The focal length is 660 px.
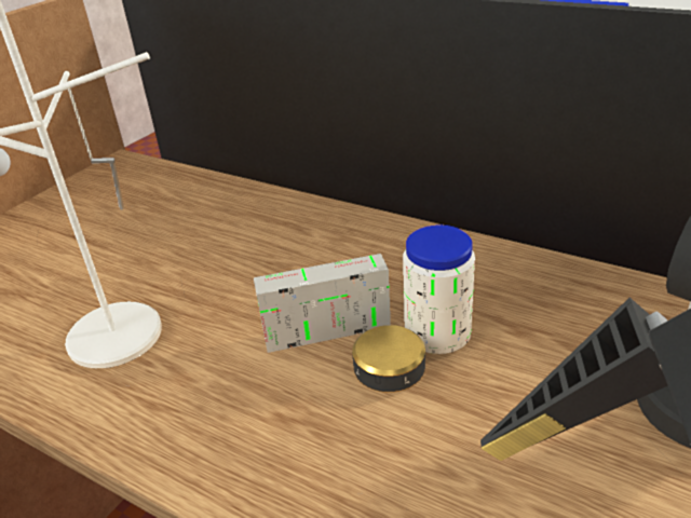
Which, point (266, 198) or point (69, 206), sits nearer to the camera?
point (69, 206)

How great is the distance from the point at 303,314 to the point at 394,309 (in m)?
0.14

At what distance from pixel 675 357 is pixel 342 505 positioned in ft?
1.54

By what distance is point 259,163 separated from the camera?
4.404 feet

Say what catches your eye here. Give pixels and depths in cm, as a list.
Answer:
- can (389, 358): 74.9 cm
- jar (438, 287): 73.5 cm
- box (323, 302): 79.9 cm

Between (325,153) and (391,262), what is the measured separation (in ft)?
1.17

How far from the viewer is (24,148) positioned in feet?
2.32

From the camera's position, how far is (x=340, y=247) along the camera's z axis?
100.5 centimetres

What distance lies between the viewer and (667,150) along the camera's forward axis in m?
0.92

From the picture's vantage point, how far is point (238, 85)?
49.65 inches

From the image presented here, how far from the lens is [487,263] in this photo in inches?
37.21

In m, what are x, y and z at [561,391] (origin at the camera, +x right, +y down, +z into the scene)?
(0.099, 0.060, 0.300)

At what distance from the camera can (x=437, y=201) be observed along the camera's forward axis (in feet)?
3.82

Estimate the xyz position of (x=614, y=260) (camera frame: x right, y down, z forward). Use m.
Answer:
(0.428, 0.003, 1.048)

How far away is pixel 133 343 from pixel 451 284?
40.7cm

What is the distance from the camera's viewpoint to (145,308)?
89.2 centimetres

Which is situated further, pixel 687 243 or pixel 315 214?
pixel 315 214

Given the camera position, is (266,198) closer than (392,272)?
No
